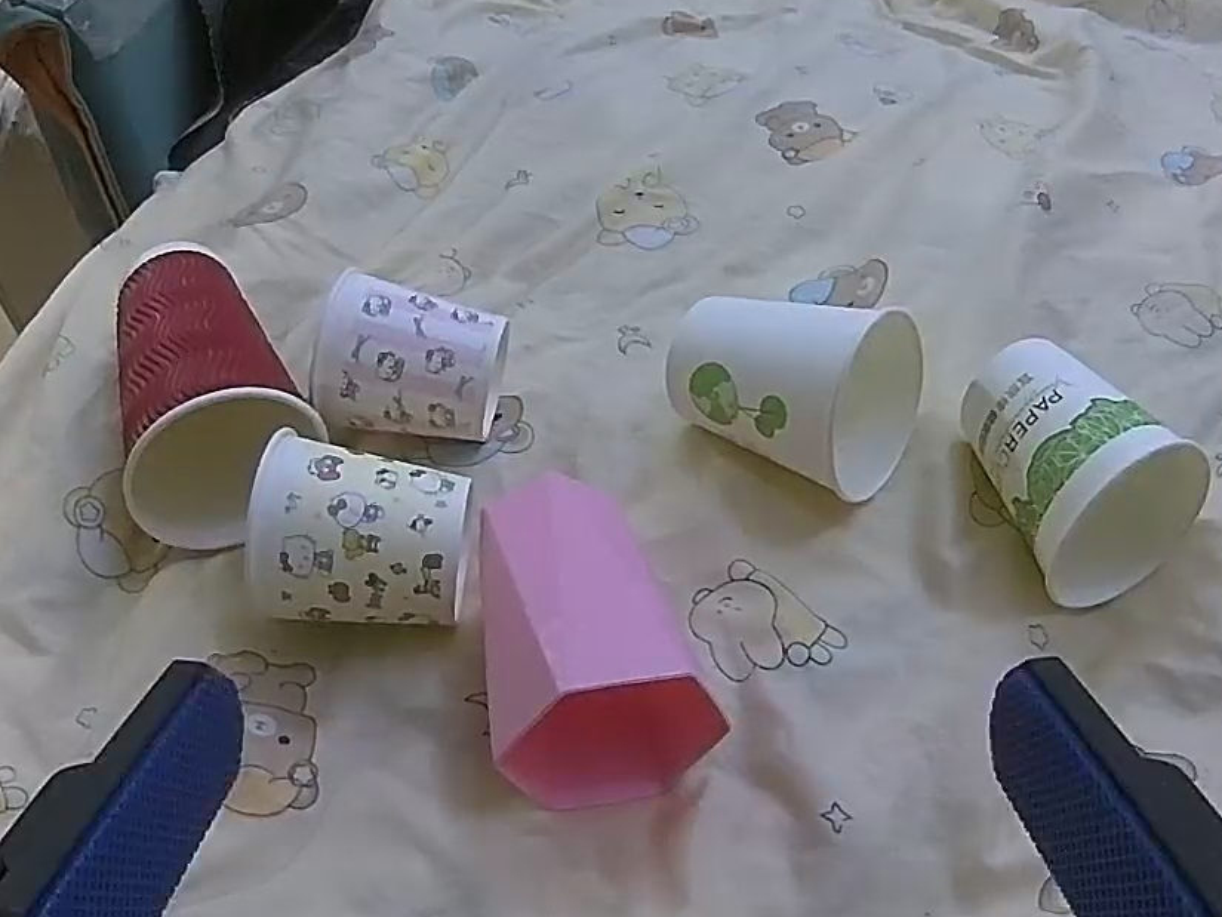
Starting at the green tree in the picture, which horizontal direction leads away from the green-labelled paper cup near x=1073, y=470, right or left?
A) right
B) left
B

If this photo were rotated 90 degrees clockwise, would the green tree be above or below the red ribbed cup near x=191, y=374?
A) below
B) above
A

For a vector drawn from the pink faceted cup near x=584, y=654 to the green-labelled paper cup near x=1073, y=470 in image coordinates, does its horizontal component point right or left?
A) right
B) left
A

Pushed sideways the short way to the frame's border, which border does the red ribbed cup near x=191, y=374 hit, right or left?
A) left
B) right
A

